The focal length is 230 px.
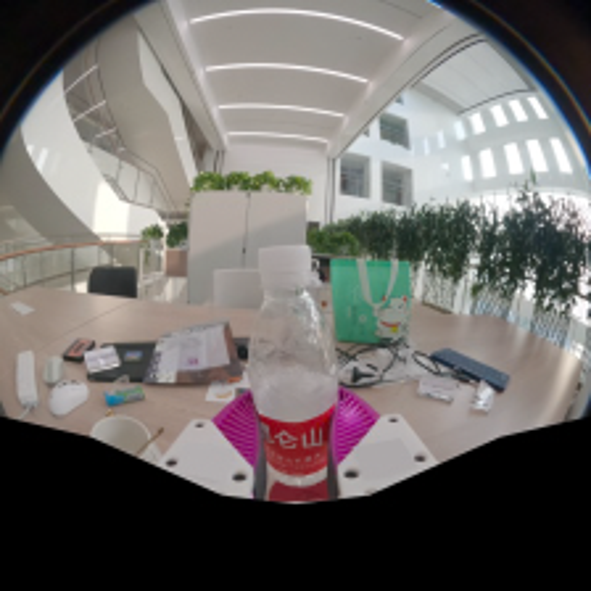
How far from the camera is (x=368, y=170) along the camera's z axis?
551.8 centimetres

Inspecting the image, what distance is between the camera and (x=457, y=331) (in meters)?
0.82

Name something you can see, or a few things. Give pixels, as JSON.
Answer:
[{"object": "long pale table", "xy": [67, 331]}, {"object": "water bottle", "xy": [296, 370]}]

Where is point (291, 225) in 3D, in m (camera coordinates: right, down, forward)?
(-0.067, -0.848, 2.773)

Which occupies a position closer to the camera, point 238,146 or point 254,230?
point 254,230

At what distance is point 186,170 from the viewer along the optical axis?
4630 millimetres

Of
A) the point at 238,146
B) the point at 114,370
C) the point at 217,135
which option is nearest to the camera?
the point at 114,370

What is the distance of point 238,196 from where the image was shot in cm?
263.1

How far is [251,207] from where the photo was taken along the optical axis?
2680mm

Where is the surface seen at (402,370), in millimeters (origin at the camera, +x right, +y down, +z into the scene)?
(257, 187, 499)

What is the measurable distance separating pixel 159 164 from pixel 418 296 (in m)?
6.14

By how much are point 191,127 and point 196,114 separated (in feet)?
2.50

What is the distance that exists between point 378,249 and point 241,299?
3.25 metres

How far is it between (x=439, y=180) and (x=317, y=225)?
11.033 feet

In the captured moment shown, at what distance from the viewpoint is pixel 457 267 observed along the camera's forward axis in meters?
2.19

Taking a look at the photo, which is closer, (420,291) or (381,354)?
(381,354)

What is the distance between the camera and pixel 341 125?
4.33m

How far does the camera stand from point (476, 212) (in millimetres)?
1825
